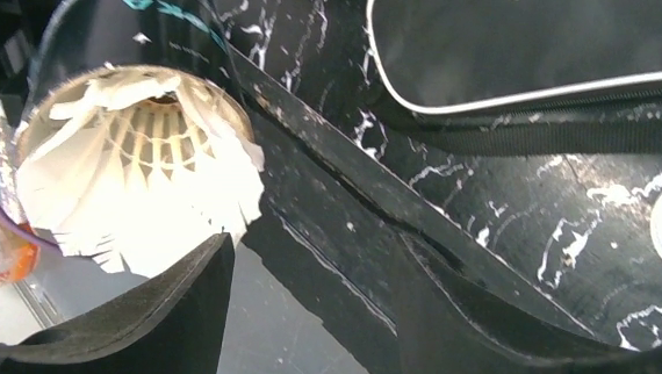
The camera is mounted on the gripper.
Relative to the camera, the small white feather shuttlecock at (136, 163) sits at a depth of 14.7 centimetres.
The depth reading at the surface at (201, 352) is 10.6 centimetres.
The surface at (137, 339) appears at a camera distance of 7.1 centimetres.
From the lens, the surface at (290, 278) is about 45.2 centimetres away.
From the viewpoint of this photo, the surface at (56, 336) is 7.4 centimetres away.
